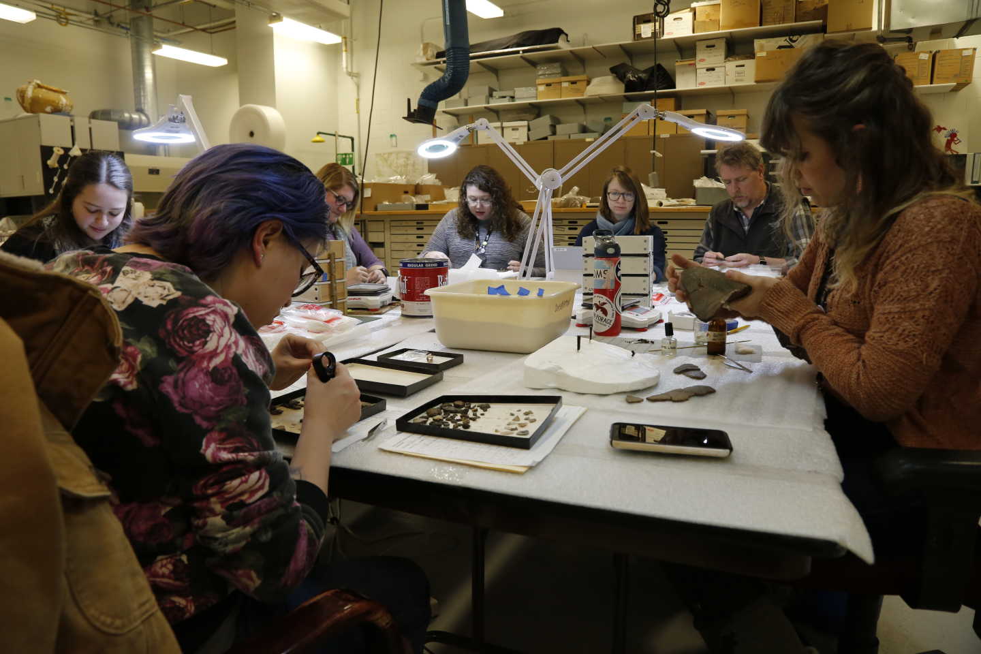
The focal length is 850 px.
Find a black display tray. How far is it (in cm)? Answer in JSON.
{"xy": [476, 434], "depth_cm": 109.5}
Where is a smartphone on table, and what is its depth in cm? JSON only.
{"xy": [670, 439], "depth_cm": 106.2}
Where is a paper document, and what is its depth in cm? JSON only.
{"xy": [485, 449], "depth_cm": 107.6}
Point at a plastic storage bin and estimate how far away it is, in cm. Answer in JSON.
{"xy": [503, 315], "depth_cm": 159.9}
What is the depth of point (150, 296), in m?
0.876
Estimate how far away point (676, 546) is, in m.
0.914
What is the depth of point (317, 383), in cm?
111.3
